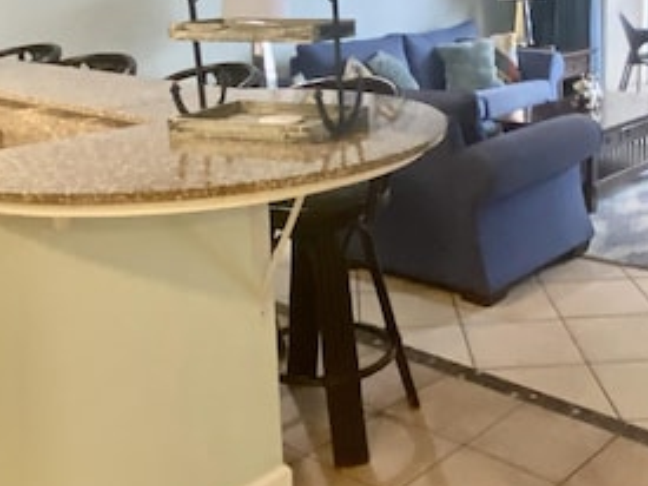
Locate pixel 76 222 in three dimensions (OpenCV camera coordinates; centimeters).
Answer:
(-48, -4, 184)

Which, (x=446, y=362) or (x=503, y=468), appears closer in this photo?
(x=503, y=468)

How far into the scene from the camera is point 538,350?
3.11 m

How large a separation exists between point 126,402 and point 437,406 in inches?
43.4

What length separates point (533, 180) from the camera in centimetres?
342

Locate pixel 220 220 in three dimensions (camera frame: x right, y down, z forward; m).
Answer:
(-0.23, -0.05, 2.09)

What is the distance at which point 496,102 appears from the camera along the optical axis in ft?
16.7

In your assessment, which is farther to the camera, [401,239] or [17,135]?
[401,239]

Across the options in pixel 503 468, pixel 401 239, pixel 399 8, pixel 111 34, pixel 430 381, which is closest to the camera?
pixel 503 468

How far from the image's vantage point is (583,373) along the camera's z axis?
2.94 metres

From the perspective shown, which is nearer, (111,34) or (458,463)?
(458,463)

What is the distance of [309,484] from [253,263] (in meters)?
0.65

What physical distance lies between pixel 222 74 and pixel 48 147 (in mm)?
1784

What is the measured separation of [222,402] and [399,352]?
678 mm

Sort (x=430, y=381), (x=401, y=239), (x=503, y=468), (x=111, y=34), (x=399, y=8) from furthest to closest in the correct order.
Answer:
(x=399, y=8)
(x=111, y=34)
(x=401, y=239)
(x=430, y=381)
(x=503, y=468)

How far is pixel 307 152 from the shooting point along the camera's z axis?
5.72 feet

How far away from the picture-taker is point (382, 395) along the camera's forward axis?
2.89m

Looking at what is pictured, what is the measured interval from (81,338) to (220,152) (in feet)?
1.57

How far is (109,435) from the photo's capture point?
200 cm

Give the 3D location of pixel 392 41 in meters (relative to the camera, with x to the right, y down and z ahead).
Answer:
(0.42, -1.23, 5.50)

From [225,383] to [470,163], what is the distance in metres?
1.39

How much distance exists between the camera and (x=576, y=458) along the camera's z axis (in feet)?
8.20

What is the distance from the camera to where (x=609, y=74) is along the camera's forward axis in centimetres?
717
